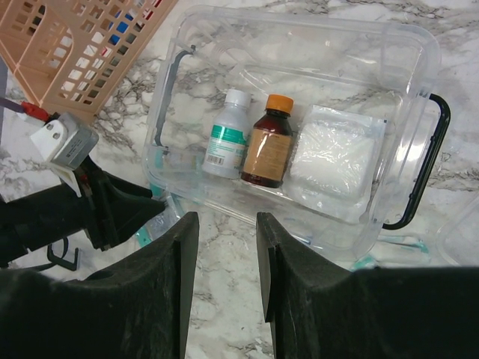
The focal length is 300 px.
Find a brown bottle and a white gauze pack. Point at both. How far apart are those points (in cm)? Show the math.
Brown bottle: at (269, 142), depth ≈ 31.0 cm
White gauze pack: at (334, 157), depth ≈ 30.7 cm
Offset across the image ≈ 7.0 cm
Depth offset = 31.0 - 30.7 = 0.3 cm
Distance = √(offset across the image² + depth offset²) = √(7.0² + 0.3²) = 7.0 cm
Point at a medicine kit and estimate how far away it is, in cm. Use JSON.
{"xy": [420, 52], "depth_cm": 18.7}
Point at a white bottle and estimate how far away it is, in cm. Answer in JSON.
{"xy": [227, 134], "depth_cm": 32.9}
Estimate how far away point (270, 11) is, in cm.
35.2
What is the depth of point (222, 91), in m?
0.383
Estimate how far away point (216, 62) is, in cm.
38.6
